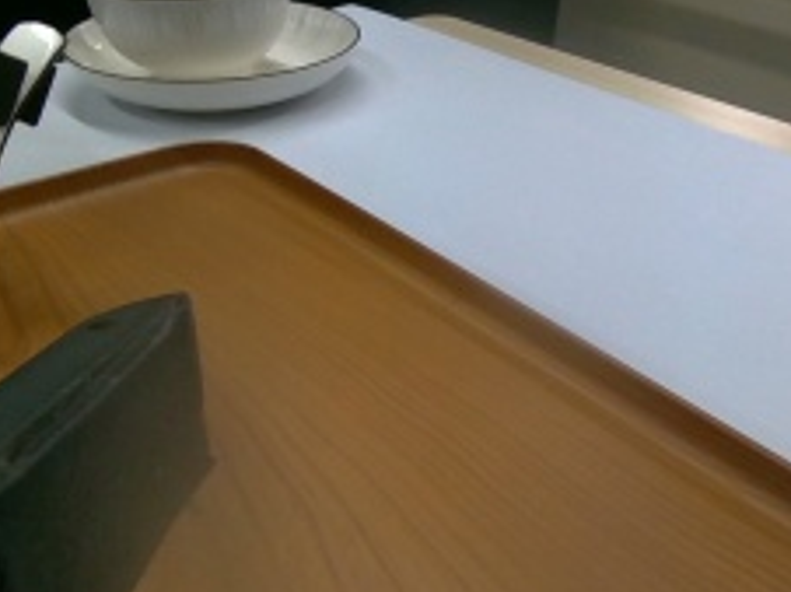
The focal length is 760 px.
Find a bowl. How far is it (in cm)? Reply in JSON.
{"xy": [187, 5], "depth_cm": 40.2}
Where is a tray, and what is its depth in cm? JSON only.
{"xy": [477, 520], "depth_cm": 20.4}
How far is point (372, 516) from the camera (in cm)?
20.4
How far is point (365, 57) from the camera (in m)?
0.546
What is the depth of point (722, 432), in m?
0.225
